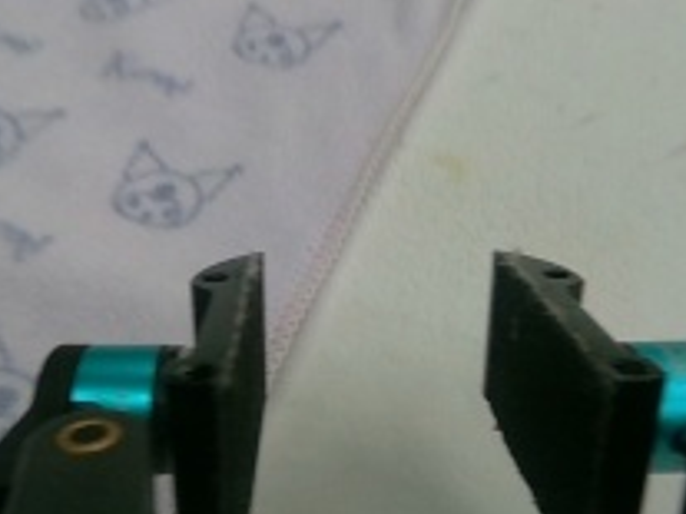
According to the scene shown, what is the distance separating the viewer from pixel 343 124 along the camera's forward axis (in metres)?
0.181

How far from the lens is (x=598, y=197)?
0.166 meters

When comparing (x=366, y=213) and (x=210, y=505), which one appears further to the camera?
(x=366, y=213)

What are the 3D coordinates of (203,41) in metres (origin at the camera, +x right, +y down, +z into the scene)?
(-0.039, -0.060, 0.202)

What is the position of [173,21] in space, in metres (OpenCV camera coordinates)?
(-0.049, -0.068, 0.208)

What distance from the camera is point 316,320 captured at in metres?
0.147

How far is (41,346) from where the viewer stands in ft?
0.471

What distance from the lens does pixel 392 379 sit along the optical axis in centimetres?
13.8

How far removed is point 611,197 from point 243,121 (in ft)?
0.293

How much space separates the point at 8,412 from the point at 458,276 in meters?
0.095

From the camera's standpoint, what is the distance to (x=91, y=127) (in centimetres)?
18.3

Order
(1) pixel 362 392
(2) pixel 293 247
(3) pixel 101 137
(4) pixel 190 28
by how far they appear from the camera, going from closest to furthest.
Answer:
(1) pixel 362 392
(2) pixel 293 247
(3) pixel 101 137
(4) pixel 190 28

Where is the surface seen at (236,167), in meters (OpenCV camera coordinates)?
(-0.026, -0.021, 0.173)

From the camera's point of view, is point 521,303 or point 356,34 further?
point 356,34

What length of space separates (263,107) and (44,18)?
8.1cm

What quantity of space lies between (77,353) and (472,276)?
0.300 feet

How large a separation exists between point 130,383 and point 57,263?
0.089 meters

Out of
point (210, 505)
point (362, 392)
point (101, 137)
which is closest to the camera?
point (210, 505)

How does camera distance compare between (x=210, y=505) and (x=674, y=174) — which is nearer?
(x=210, y=505)

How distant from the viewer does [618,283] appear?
0.151 meters

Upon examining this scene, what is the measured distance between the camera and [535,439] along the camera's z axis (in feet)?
0.279

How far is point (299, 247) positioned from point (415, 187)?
3.1cm

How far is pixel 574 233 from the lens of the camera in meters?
0.160
